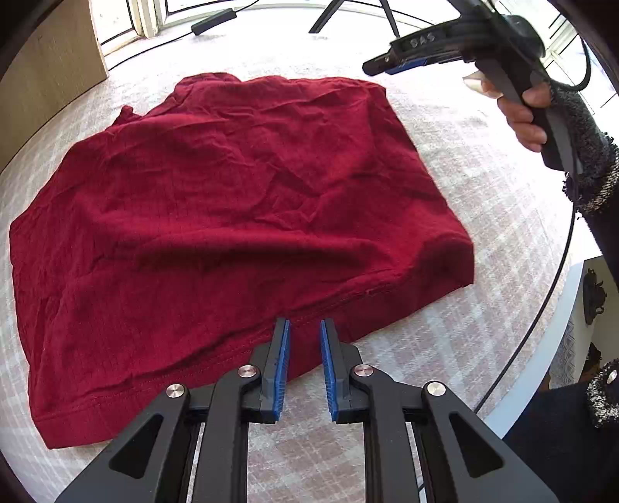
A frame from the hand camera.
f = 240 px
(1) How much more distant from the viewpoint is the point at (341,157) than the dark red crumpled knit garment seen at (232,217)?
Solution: Roughly 1.1 in.
